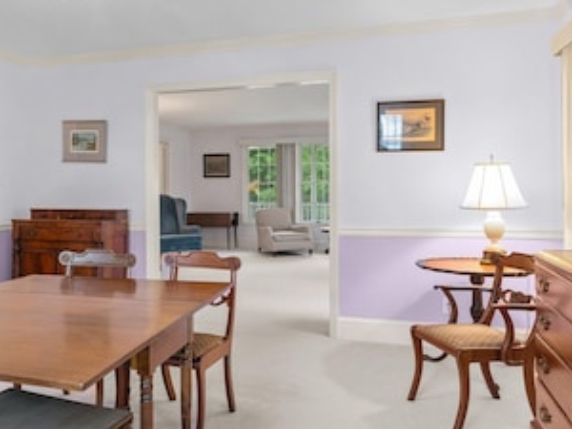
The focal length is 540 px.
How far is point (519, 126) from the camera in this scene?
13.5 ft

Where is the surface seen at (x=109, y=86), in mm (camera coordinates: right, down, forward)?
(-1598, -1152, 4670)

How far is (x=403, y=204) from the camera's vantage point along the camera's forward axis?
14.1ft

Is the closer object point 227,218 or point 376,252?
point 376,252

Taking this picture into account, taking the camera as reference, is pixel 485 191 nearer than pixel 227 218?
Yes

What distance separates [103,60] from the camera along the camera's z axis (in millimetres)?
4640

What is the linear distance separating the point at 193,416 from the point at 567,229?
2685mm

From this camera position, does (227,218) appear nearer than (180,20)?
No

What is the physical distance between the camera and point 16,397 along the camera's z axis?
1679 mm

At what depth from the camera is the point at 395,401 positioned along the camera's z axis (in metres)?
3.12

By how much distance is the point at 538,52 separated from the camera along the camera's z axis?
4.06m

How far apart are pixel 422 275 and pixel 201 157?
705 cm

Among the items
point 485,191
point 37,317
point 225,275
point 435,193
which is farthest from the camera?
point 225,275

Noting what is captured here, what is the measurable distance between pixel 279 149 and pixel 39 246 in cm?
653

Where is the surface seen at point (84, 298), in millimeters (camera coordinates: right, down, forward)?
(-840, 348, 2166)

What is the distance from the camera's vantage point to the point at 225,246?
10.5 m

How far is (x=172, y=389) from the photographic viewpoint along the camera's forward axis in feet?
9.72

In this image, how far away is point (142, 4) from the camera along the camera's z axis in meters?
3.43

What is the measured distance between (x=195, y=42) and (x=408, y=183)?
6.73ft

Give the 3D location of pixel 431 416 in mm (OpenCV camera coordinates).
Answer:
(721, 1030, 2946)

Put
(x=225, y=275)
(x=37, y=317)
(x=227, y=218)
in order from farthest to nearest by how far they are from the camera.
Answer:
(x=227, y=218), (x=225, y=275), (x=37, y=317)

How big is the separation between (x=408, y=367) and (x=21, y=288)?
8.22ft

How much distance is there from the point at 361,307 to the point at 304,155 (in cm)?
633
